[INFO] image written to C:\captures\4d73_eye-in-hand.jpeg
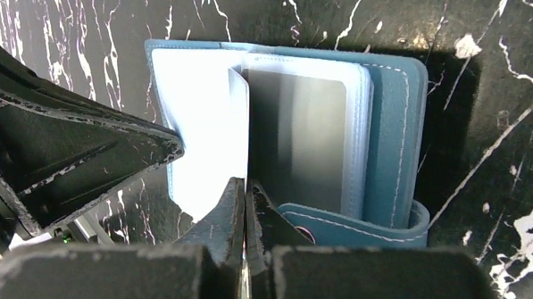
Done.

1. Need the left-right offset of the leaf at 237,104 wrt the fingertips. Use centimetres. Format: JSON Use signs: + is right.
{"right_cm": -0.4}
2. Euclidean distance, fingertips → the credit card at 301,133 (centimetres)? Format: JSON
{"result_cm": 3.6}
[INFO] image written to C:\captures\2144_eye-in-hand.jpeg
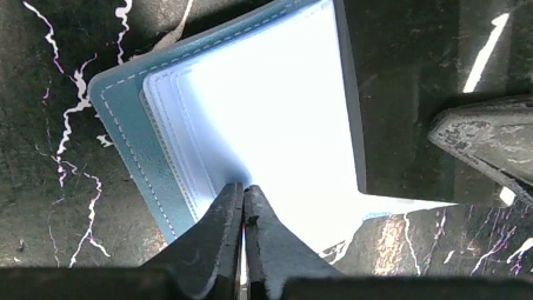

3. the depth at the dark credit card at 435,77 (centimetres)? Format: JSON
{"result_cm": 13.9}
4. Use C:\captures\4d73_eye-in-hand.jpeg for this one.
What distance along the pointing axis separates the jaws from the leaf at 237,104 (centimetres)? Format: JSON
{"result_cm": 3.0}
